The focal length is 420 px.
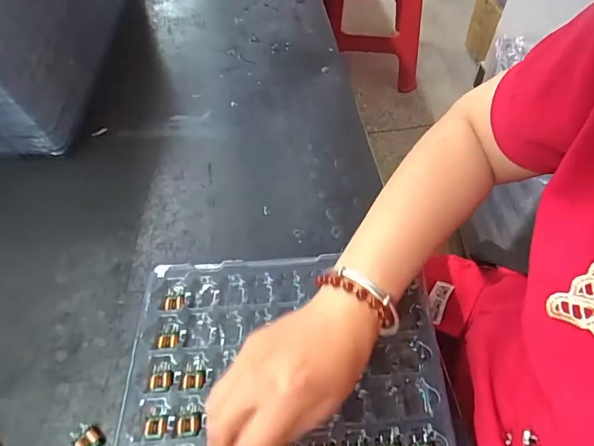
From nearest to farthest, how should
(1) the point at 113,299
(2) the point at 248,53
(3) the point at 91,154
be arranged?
(1) the point at 113,299 → (3) the point at 91,154 → (2) the point at 248,53

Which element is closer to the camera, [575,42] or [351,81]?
[575,42]

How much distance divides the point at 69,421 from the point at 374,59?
138.5cm

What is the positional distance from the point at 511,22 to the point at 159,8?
41.80 inches

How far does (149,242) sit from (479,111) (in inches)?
12.59

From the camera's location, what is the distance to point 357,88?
148.5 centimetres

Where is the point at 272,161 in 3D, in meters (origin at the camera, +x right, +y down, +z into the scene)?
(-0.024, -0.067, 0.460)

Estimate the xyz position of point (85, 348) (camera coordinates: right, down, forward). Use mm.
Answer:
(-168, 100, 379)

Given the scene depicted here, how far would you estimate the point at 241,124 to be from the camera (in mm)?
493

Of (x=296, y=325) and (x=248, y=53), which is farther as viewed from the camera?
(x=248, y=53)

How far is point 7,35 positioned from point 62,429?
32.8 cm

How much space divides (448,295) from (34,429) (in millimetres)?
402

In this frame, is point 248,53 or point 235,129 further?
point 248,53

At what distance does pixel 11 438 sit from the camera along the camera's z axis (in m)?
0.35

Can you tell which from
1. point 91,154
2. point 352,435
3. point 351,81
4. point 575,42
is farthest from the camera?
point 351,81

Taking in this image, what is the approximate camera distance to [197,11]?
62.4 centimetres

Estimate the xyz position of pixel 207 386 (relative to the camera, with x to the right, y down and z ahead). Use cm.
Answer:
(-6.4, 12.1, 33.9)

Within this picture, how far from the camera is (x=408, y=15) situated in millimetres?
1252

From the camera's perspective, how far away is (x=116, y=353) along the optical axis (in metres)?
0.37

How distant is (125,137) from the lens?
49.8 cm

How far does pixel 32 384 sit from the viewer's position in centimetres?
36.7

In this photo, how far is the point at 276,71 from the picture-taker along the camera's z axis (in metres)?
0.54

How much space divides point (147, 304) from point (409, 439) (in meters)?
0.23
